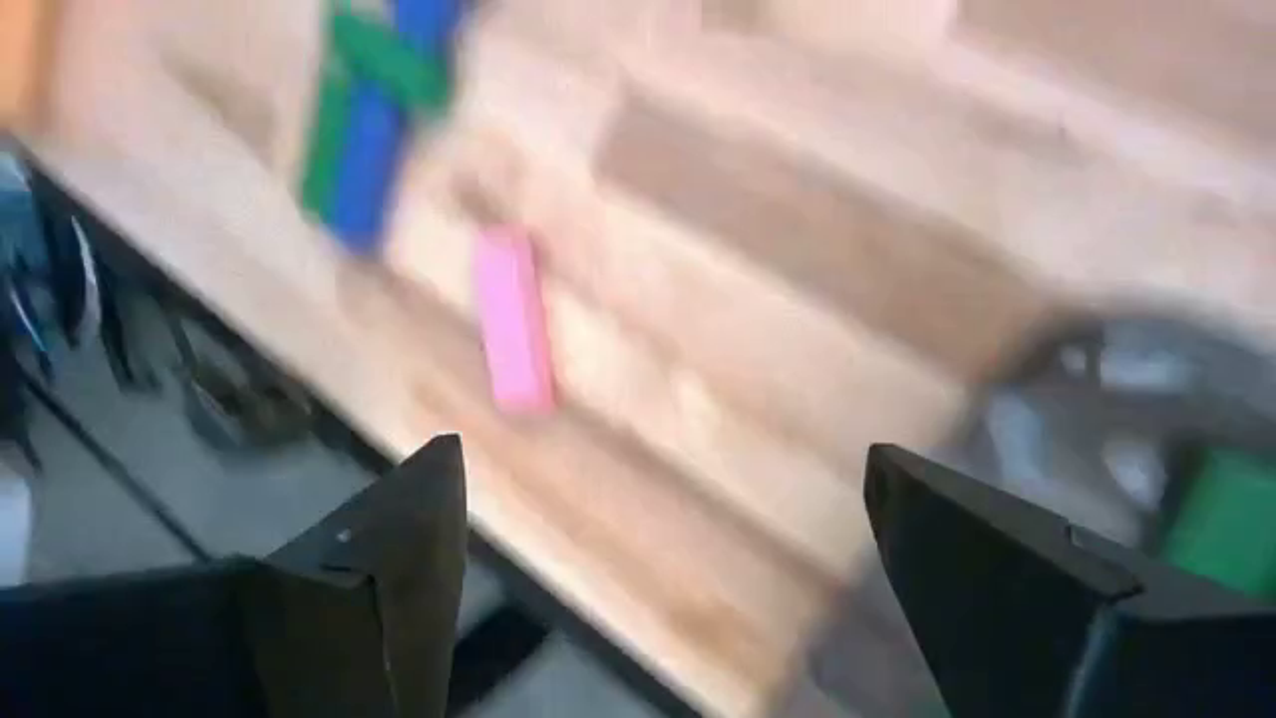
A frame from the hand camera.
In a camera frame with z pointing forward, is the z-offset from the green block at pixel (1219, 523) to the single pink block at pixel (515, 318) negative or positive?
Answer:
positive
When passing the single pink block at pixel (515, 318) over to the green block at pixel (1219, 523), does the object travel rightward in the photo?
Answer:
yes
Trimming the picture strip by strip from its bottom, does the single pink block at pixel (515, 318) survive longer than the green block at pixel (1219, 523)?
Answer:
yes
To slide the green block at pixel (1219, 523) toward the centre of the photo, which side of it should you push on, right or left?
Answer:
right
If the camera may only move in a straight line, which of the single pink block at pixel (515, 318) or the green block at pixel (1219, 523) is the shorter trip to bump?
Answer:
the green block
